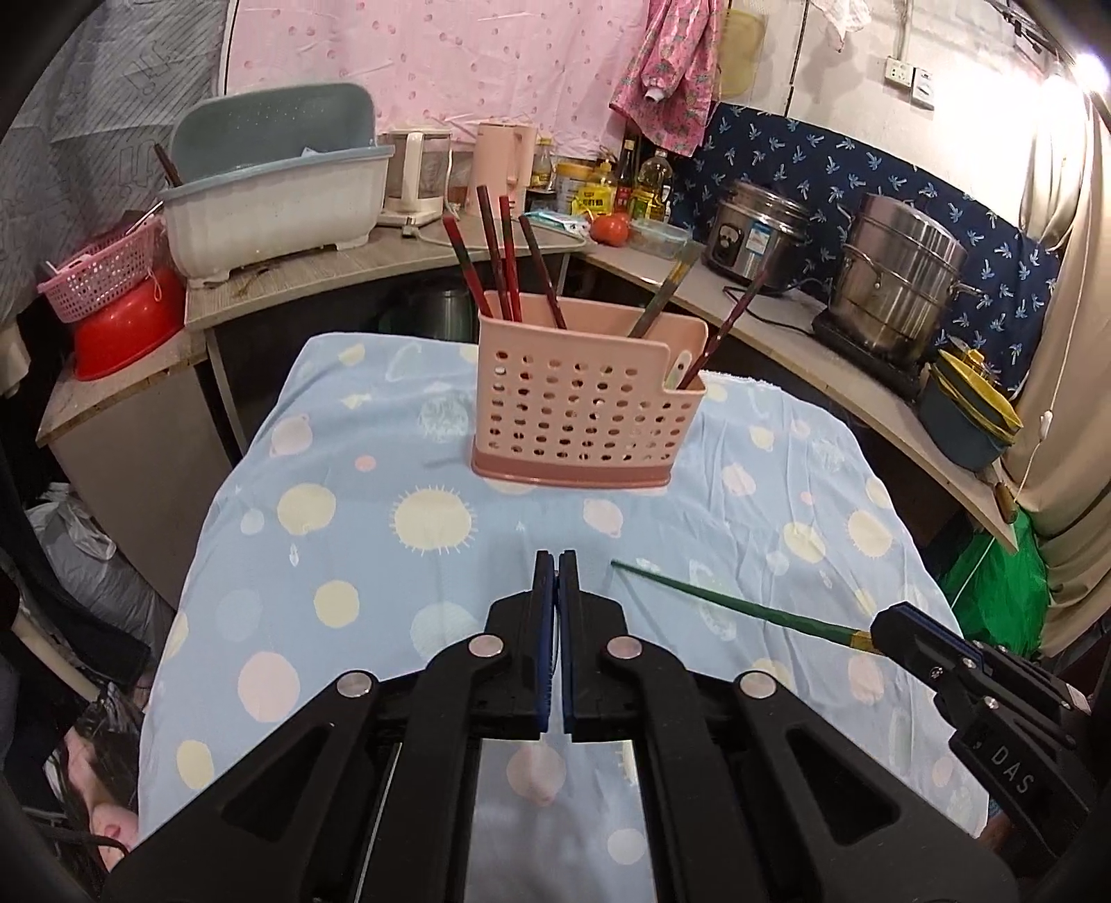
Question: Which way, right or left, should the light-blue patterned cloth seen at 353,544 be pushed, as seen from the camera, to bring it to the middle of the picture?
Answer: Right

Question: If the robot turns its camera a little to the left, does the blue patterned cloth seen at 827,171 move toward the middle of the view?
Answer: No

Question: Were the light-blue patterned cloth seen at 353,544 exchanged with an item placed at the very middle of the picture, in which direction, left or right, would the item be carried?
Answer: Left

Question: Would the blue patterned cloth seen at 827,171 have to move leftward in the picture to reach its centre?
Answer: Yes

